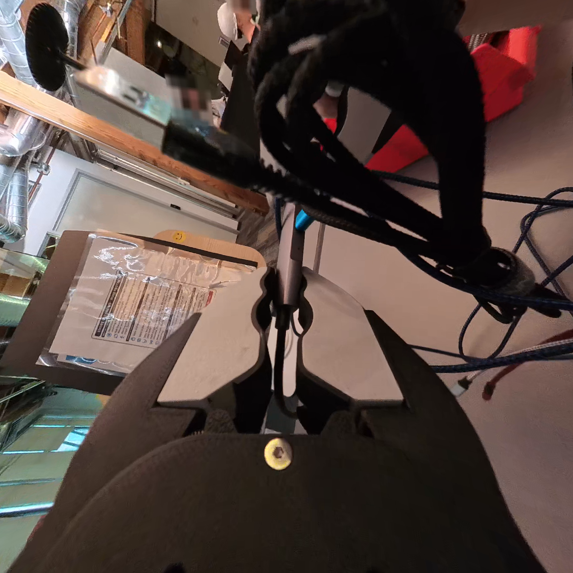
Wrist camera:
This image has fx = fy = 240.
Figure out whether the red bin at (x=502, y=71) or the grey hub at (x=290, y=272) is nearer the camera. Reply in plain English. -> That would be the grey hub.
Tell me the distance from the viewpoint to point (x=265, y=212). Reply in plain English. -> Its depth is about 3.246 m.
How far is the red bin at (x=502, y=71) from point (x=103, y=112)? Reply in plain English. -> I get 4.674 m.
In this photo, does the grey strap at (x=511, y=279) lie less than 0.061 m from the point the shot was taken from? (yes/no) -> no
